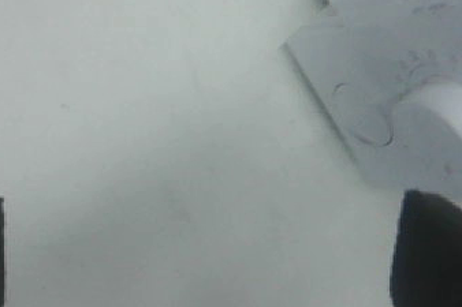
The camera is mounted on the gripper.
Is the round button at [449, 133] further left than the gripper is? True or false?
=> False.
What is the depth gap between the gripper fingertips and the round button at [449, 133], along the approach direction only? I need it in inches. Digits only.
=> 4.9
